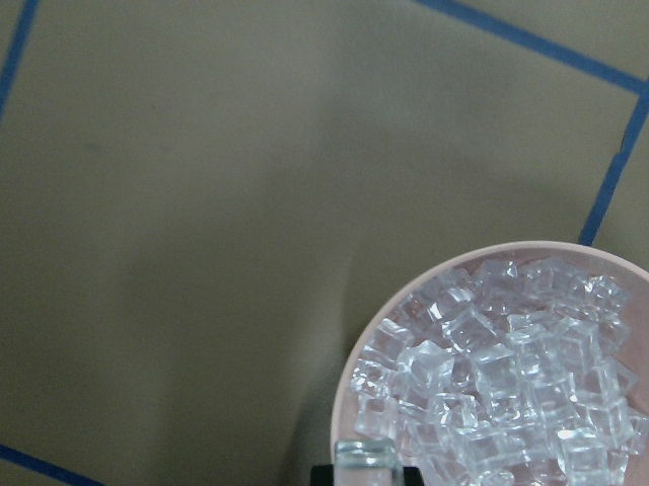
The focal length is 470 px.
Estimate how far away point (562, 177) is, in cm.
31.9
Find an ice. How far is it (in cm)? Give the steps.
Position in the image: (427, 361)
Edges: (403, 350), (449, 380)
Size in pixels = sqrt((449 - 403)^2 + (380 - 350)^2) = 55 px
Physical size: about 3.2 cm
Depth = focal length * physical size / size in pixels = 470 * 3.2 / 55 = 27.3 cm
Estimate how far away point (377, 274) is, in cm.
32.4
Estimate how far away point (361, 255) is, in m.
0.324
